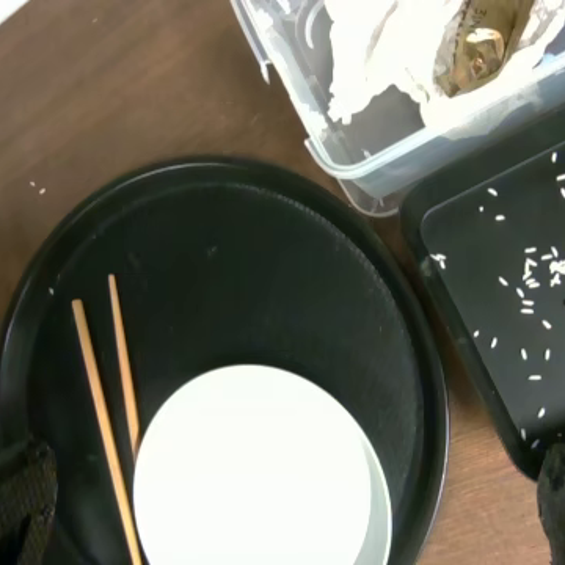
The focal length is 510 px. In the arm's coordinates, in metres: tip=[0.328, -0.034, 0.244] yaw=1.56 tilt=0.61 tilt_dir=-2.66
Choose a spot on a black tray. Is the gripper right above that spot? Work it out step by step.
Black tray: at (261, 281)
Where the gripper would land: (416, 371)
Offset right in the picture ~ -0.109 m
Offset up in the picture ~ 0.061 m
Picture right, in the arm's axes = (cos(yaw), sin(yaw)) = (cos(1.56), sin(1.56)) = (0.011, 1.000)
Picture up, in the arm's axes = (-sin(yaw), cos(yaw)) = (-1.000, 0.011)
Move = offset right * picture right + offset up * picture up = -0.109 * (0.011, 1.000) + 0.061 * (-1.000, 0.011) = (-0.062, -0.108) m
New position = tip + move = (0.328, -0.034) + (-0.062, -0.108) = (0.266, -0.142) m
Distance to move = sqrt((-0.062)**2 + (-0.108)**2) = 0.125 m
Lined up (within 0.02 m)? 0.125 >= 0.02, so no
